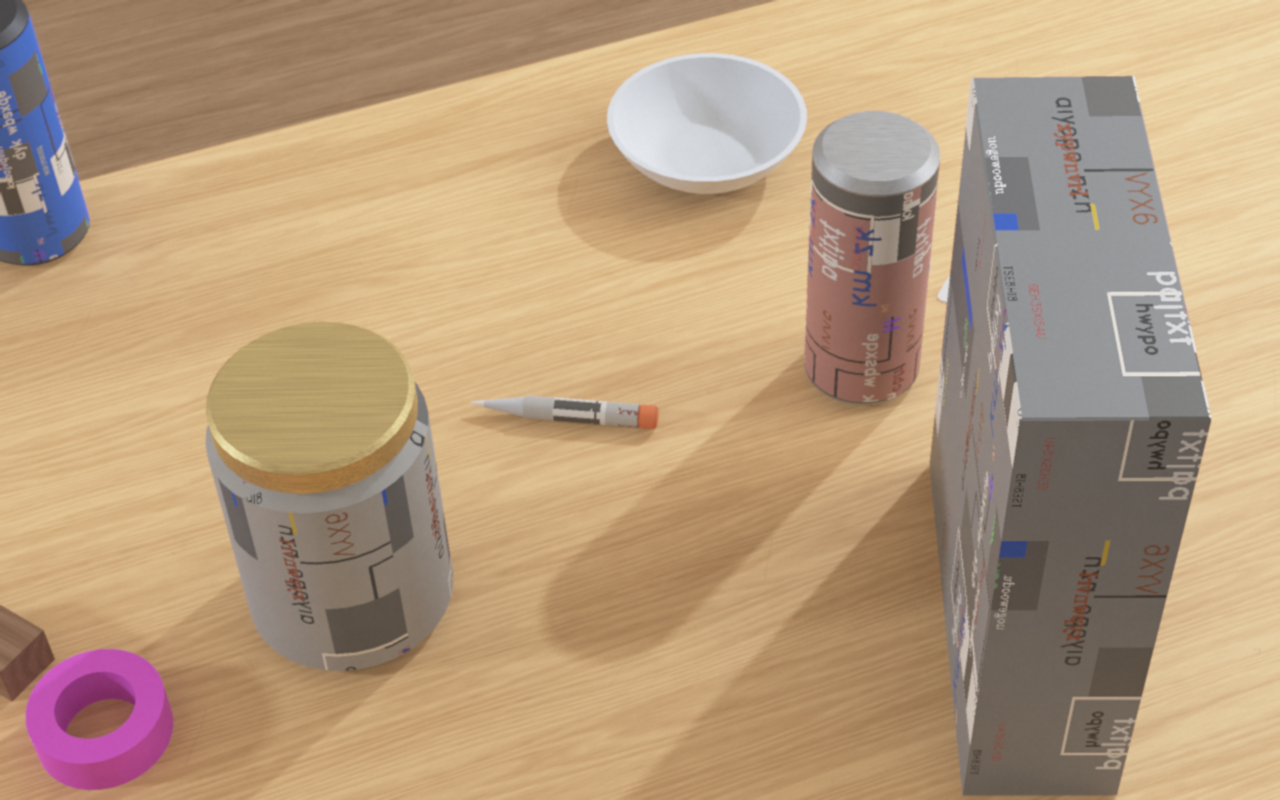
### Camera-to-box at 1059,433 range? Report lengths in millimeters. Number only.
656

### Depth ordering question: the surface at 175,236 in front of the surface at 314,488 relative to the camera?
no

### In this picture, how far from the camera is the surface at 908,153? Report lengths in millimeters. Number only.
865

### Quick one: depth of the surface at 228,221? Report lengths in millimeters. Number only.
1049

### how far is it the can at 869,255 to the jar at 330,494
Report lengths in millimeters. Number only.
252

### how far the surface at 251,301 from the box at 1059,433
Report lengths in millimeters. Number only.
479

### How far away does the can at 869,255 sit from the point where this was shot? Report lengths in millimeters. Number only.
879

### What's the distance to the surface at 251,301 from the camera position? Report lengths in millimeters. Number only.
1010

